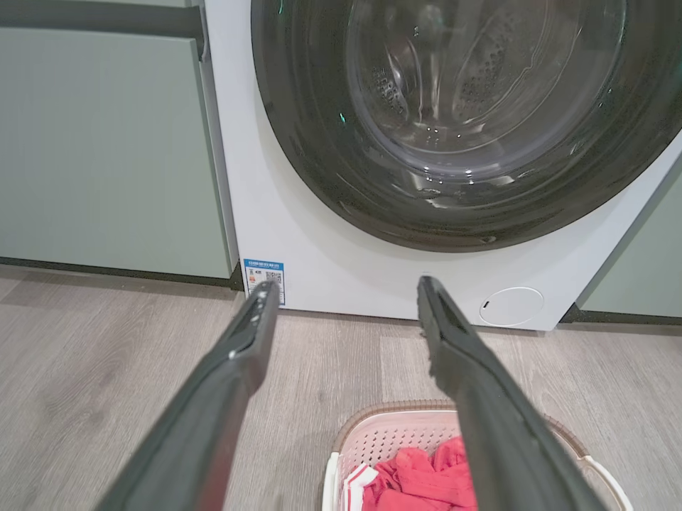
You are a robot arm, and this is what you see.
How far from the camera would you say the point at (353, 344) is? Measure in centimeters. Estimated at 66 centimeters.
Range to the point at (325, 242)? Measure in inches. Roughly 22 inches.
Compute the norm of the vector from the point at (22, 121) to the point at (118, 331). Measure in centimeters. About 38 centimeters apart.
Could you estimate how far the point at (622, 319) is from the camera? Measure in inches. I'd estimate 27 inches.
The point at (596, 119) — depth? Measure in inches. That's 15 inches.
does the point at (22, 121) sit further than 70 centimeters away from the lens No.
